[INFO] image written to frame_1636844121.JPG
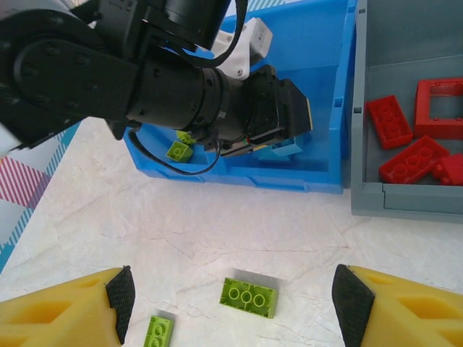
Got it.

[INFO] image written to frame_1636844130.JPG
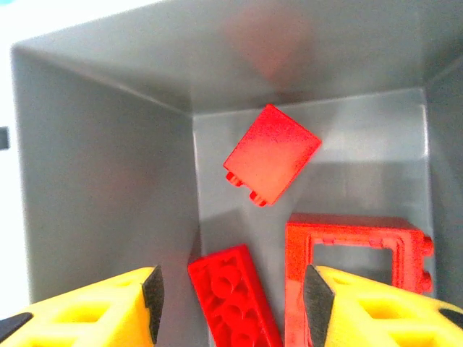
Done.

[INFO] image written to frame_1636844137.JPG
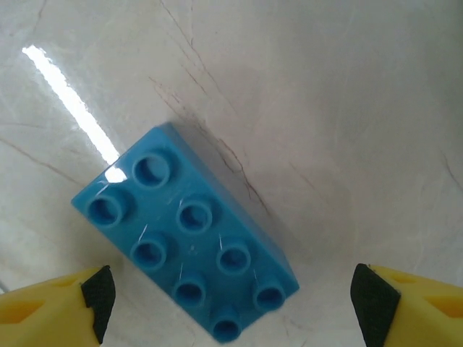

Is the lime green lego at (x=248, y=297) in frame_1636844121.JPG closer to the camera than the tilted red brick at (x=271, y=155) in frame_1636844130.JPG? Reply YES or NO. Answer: NO
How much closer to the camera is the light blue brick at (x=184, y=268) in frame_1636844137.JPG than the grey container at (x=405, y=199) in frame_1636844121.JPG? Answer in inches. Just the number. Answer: 7.7
